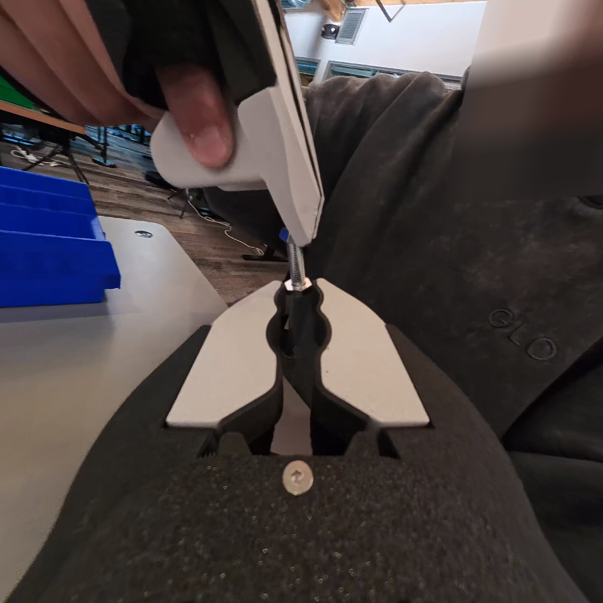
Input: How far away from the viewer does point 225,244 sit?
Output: approximately 253.9 cm
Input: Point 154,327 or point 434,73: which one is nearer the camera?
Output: point 154,327
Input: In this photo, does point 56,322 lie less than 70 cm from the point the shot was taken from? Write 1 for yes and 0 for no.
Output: 1
